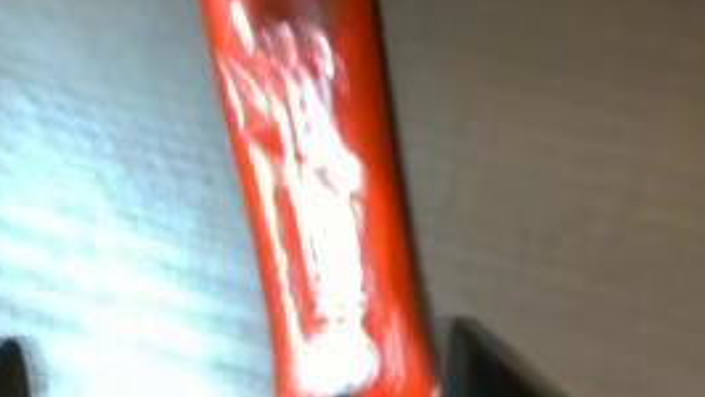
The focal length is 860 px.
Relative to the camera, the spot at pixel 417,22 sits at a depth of 15.6 cm.
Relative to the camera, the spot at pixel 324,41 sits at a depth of 15.2 cm.
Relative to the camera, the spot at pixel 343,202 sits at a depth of 16.4 cm.
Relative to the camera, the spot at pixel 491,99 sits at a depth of 16.3 cm.
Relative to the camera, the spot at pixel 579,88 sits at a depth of 16.4 cm.
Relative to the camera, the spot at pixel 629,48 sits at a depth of 16.1 cm.
